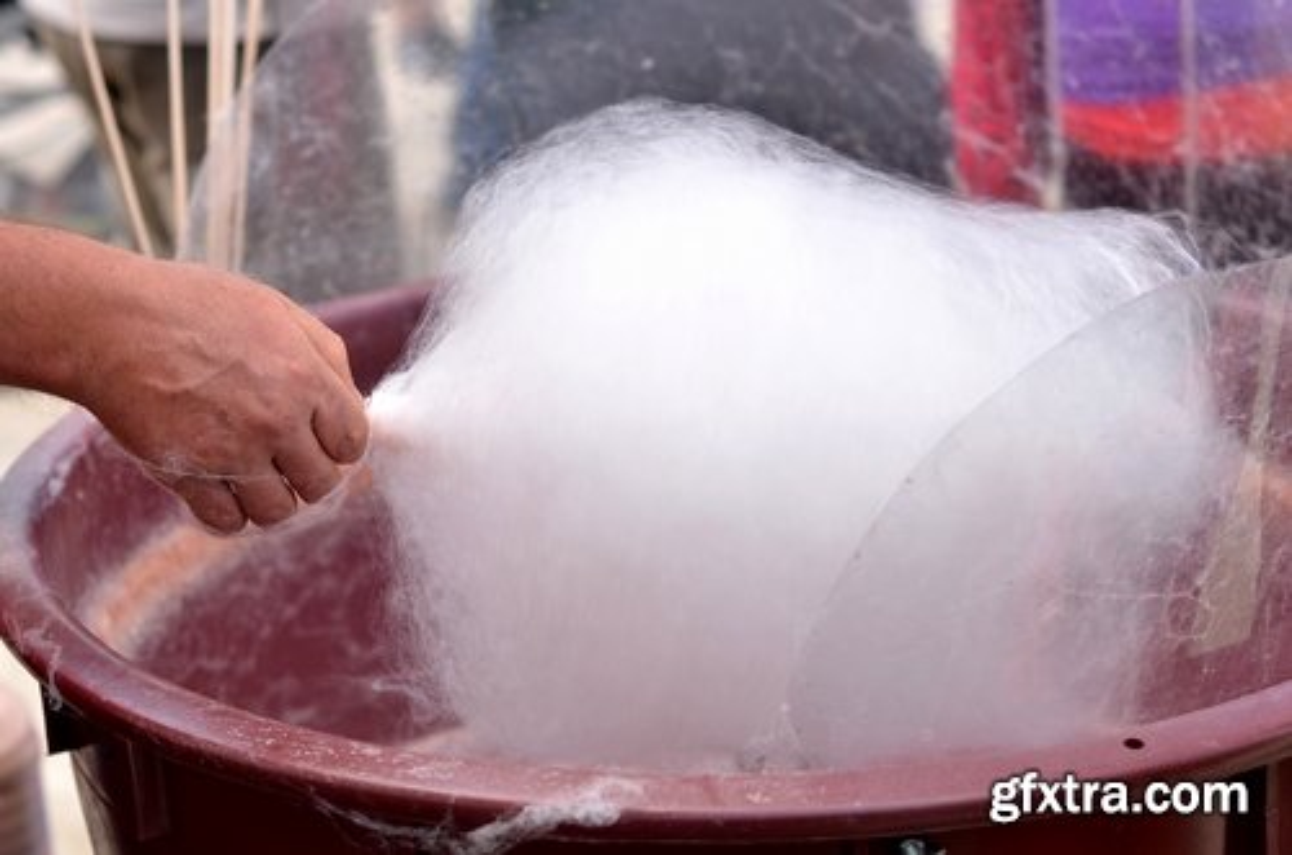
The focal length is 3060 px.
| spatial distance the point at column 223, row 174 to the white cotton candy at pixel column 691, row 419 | 0.46 meters |
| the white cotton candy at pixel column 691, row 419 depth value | 1.25 meters |
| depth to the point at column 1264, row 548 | 1.20 meters |
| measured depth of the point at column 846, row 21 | 1.70 meters |
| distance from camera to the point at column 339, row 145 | 1.70 meters |
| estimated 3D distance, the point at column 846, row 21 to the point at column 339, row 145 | 0.29 meters |
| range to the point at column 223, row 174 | 1.63 meters |
